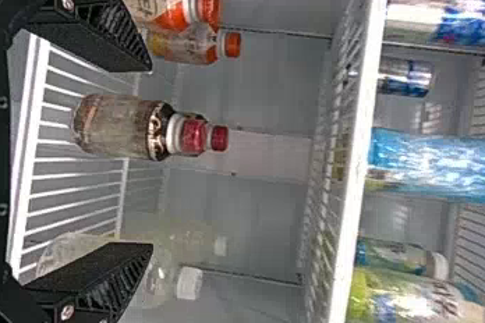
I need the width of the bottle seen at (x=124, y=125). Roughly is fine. roughly 0.06 m
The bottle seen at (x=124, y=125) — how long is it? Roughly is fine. roughly 0.19 m
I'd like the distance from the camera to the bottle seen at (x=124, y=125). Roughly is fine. roughly 0.30 m
